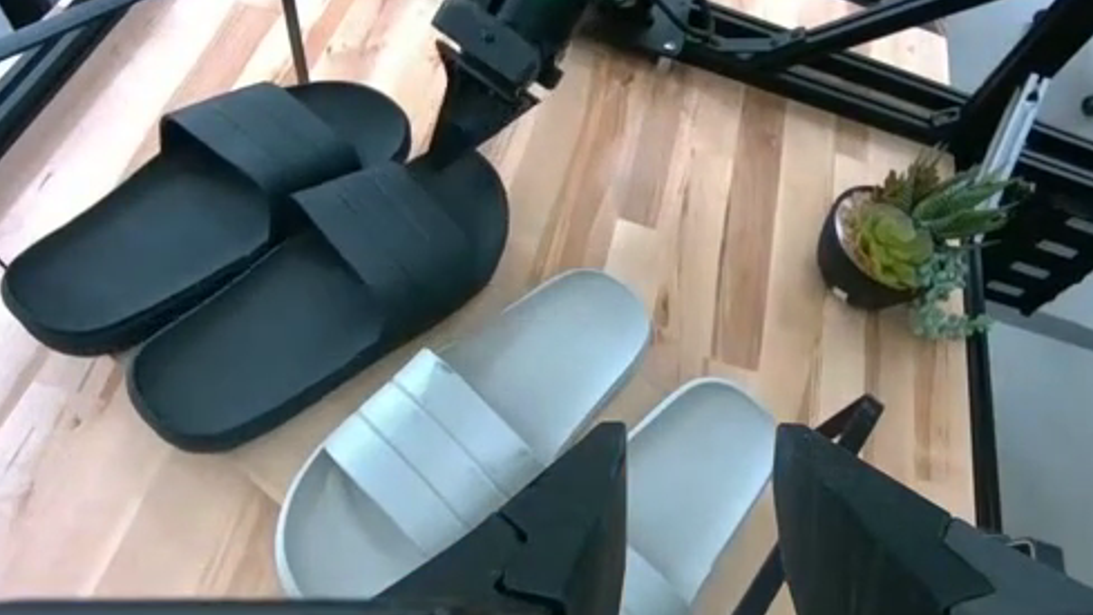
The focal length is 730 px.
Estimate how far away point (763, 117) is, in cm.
68.3
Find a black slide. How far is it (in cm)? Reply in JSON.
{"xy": [179, 229], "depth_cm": 41.1}
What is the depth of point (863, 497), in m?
0.08
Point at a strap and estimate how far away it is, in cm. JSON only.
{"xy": [253, 126], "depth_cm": 40.9}
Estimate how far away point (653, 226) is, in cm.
59.1
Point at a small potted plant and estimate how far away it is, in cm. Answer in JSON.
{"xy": [904, 226], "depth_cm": 54.9}
